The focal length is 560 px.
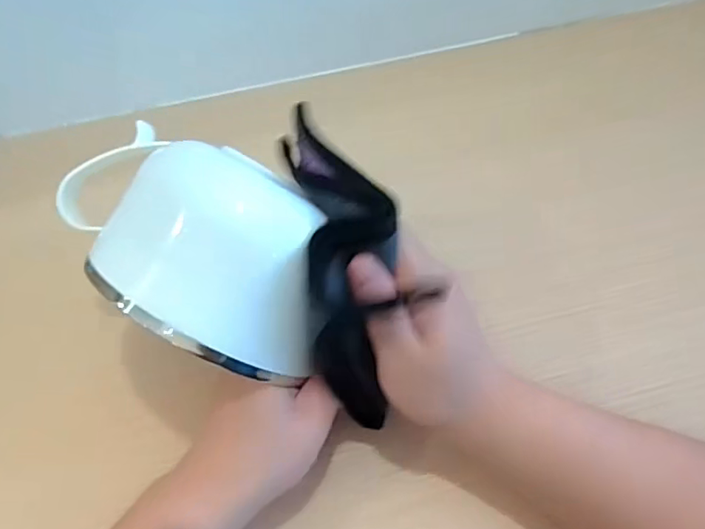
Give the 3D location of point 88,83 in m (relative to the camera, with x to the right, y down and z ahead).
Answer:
(-0.344, -0.235, 0.733)

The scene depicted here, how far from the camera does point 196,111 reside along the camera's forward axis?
58.9 cm

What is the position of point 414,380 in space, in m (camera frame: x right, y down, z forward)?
(0.033, 0.062, 0.301)

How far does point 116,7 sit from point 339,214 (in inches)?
23.94

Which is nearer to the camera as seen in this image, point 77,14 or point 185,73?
point 77,14

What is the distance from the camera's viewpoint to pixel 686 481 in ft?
1.022

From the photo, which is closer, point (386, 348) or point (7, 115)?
point (386, 348)

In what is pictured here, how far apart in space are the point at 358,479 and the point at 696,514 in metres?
0.197

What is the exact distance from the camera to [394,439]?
0.388 m

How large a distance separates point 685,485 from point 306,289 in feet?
0.772

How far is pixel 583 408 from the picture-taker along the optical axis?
1.066 feet

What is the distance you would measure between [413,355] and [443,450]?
116mm

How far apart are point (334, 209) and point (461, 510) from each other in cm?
21.3

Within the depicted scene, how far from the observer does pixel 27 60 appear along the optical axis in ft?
2.178

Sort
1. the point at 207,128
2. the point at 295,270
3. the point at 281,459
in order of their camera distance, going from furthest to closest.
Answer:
the point at 207,128
the point at 281,459
the point at 295,270

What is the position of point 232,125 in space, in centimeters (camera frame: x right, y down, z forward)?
(-13.1, -15.2, 61.3)

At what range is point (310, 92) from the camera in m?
0.656

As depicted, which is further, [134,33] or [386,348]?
[134,33]

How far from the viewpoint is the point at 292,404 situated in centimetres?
32.5

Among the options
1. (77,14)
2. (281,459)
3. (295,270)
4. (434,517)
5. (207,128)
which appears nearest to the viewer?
(295,270)

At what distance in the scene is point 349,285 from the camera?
298 mm

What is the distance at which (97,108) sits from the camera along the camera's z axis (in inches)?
29.66

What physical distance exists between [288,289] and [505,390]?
0.142 meters
